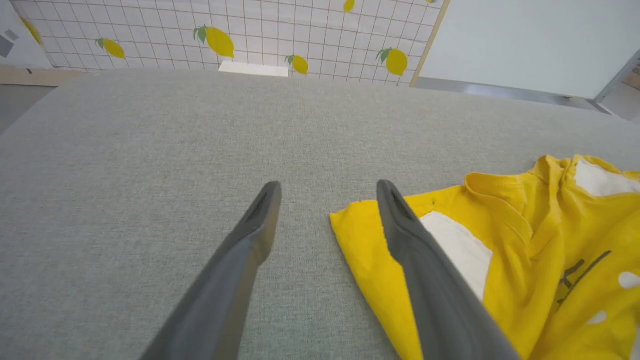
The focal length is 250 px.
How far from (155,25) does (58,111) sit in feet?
1.986

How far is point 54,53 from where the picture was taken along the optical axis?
745 mm

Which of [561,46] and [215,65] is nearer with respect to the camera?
[215,65]

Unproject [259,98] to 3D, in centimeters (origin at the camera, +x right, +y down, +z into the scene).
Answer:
(-7.7, -9.5, 32.0)

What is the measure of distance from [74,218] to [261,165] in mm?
151

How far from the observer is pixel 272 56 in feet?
2.662

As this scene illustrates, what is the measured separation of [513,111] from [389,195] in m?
0.415

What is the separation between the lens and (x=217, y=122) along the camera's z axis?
27.4 cm

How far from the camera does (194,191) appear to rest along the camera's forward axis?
209 mm

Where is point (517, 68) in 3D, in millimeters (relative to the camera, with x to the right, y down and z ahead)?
(893, -462, 1075)

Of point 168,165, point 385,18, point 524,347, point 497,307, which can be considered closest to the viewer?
point 524,347

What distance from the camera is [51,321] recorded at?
0.452ft

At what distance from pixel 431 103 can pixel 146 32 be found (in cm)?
84.6

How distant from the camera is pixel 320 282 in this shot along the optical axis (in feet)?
0.562

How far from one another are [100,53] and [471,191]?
42.35 inches

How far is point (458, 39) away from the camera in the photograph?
3.157 feet

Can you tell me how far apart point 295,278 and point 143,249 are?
111 millimetres

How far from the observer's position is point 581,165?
256 millimetres

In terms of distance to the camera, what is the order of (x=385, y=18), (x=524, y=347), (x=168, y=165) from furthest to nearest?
(x=385, y=18) → (x=168, y=165) → (x=524, y=347)

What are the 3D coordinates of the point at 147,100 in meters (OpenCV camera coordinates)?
(-0.210, -0.087, 0.297)

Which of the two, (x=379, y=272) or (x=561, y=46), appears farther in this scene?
(x=561, y=46)

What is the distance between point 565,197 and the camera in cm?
22.2

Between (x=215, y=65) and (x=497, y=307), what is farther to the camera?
(x=215, y=65)
